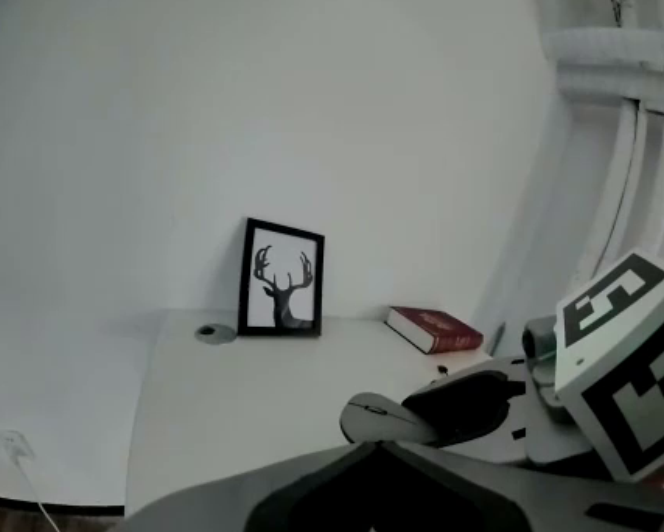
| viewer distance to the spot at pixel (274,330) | 398 millimetres. |
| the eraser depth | Not in frame. |
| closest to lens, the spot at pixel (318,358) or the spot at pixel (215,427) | The spot at pixel (215,427). |
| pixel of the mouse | (381,417) |
